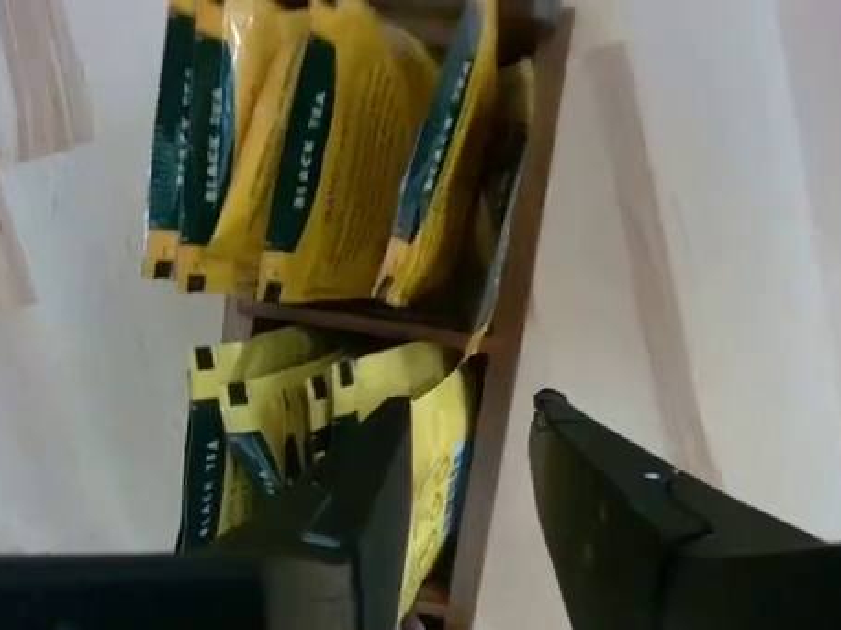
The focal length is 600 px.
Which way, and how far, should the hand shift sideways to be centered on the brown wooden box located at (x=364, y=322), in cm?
To line the gripper up with the brown wooden box located at (x=364, y=322), it needs to move 2.5 centimeters left.
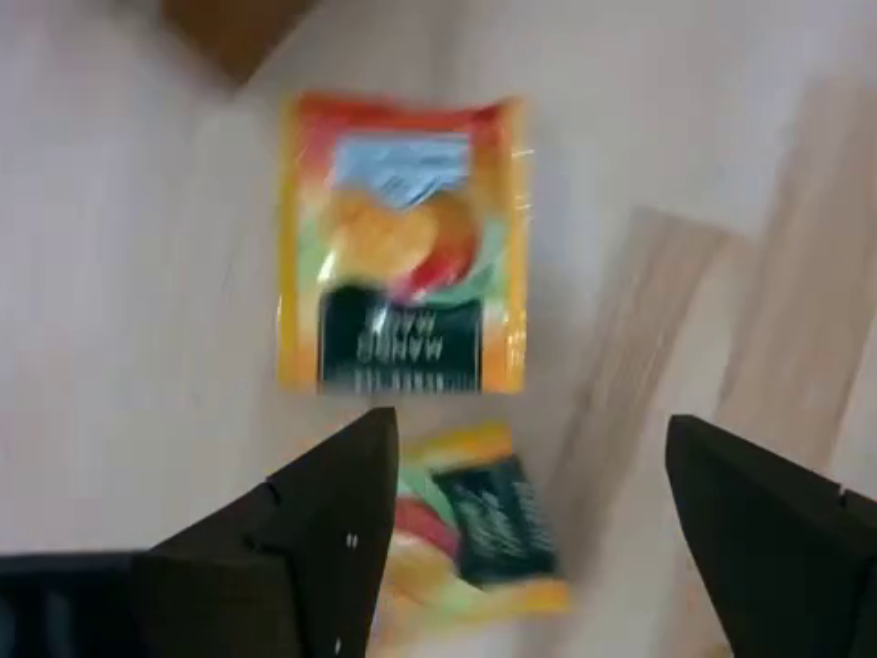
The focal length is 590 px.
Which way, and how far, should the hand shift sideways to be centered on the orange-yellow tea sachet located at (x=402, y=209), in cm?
To line the gripper up with the orange-yellow tea sachet located at (x=402, y=209), it needs to move 3.2 centimeters left.
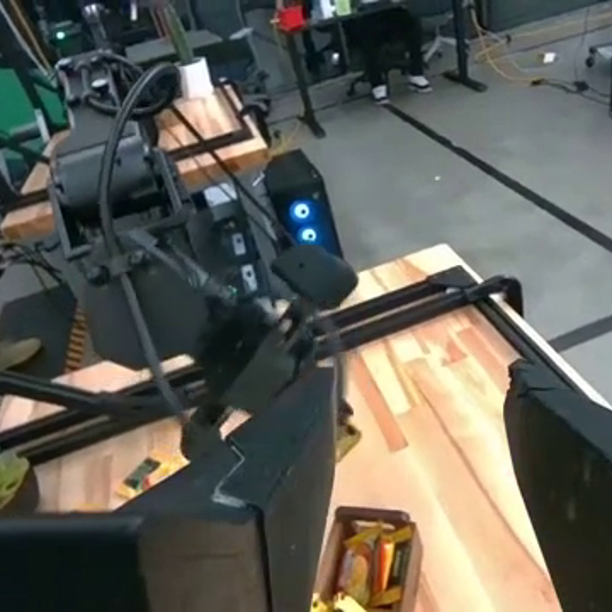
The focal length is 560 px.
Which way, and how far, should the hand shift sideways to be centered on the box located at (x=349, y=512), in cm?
To line the gripper up with the box located at (x=349, y=512), it needs to move 3.8 centimeters left.
